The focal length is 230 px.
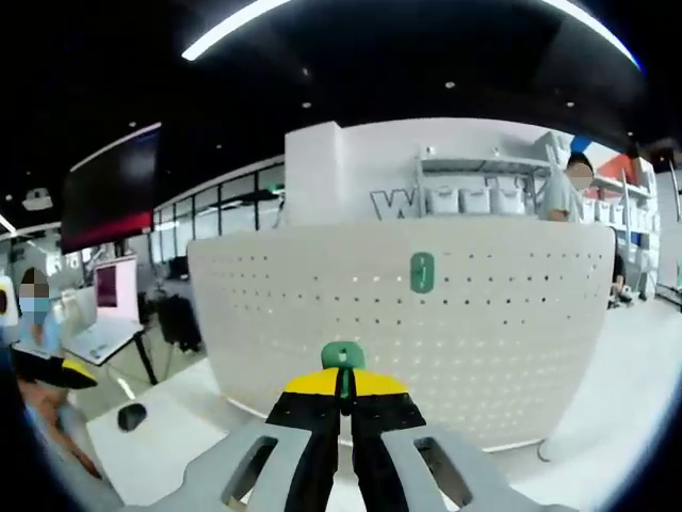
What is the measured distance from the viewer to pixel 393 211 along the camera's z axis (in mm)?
2606

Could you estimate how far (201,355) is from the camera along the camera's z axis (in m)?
1.949

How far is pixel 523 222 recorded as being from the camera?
0.185 metres

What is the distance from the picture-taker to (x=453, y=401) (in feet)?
0.777

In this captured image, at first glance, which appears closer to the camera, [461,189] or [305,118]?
[461,189]

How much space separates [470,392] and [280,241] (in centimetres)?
32.1

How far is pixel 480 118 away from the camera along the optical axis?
2.039m

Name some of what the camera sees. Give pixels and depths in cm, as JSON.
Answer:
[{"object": "small green plastic hook", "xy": [343, 357], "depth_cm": 12.1}, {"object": "upright white perforated mounting plate", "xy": [468, 331], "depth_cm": 22.2}]

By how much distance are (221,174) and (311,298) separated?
4876 mm

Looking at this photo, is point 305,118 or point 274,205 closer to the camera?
point 305,118

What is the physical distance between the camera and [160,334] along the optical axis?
218.2cm

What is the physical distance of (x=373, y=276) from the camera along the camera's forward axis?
0.823ft

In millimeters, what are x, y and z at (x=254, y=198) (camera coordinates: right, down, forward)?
(-1681, -1206, 3830)

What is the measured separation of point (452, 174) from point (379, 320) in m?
2.565

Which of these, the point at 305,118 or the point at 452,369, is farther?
the point at 305,118

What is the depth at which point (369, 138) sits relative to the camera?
8.421 feet

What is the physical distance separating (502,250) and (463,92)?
2617 mm

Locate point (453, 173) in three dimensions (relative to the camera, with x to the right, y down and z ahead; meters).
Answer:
(1.239, -1.038, 2.228)
